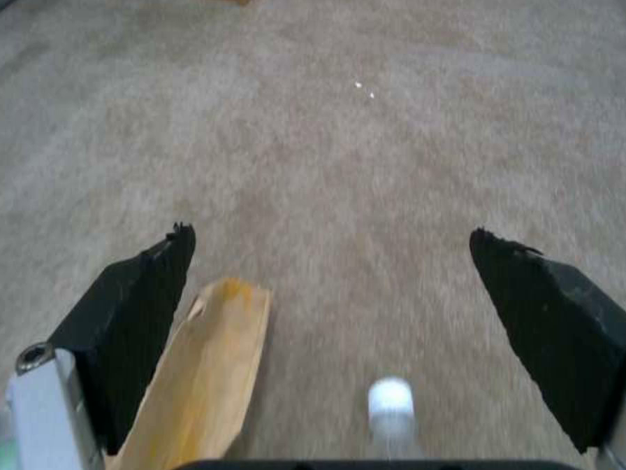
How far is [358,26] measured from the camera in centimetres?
60.6

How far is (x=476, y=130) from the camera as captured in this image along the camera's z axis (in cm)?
44.6

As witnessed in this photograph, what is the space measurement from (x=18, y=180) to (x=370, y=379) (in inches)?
17.30

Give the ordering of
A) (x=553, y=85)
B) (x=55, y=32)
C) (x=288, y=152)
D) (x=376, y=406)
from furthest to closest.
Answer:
(x=55, y=32) → (x=553, y=85) → (x=288, y=152) → (x=376, y=406)

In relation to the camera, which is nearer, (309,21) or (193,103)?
(193,103)

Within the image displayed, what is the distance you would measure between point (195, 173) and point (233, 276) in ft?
0.432

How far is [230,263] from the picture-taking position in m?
0.333

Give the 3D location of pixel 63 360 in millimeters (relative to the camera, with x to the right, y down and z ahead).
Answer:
(-50, 19, 67)

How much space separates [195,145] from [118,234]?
128mm

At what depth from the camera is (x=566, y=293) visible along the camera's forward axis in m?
0.083

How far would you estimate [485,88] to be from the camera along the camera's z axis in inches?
19.58

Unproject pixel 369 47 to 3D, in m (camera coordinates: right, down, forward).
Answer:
(0.094, -0.232, 0.564)

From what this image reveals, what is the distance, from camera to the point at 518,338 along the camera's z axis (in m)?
0.100

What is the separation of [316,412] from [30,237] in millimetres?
332

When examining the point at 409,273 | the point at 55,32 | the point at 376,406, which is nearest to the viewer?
the point at 376,406

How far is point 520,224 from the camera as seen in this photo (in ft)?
1.176

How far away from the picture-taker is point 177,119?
18.14 inches

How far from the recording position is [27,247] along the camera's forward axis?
1.127 ft

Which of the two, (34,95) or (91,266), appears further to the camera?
(34,95)

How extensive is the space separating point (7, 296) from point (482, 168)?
511mm

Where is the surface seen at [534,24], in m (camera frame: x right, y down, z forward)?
(0.394, -0.281, 0.605)

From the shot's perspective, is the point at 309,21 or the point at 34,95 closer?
the point at 34,95

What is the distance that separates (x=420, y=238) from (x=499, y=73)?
307mm
